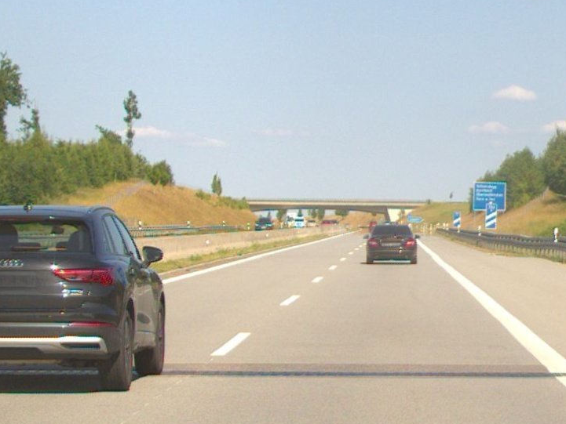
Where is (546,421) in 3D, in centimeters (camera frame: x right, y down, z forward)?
(196, 155, 1990)

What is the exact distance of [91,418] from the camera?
19.9 metres

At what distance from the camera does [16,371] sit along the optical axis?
2039cm

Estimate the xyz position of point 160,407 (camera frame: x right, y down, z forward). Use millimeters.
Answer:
(-952, 1517, 21073)

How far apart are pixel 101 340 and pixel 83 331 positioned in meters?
0.29

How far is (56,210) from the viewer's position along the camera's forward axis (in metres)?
20.6

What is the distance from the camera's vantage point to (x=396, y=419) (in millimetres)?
20034

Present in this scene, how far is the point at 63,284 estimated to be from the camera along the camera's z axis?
66.9 feet

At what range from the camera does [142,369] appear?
2346 centimetres

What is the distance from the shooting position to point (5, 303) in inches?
799

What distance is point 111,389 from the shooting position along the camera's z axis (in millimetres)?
20790

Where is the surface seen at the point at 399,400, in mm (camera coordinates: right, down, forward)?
(955, 1536, 21972)

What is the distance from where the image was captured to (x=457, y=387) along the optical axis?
77.6 ft
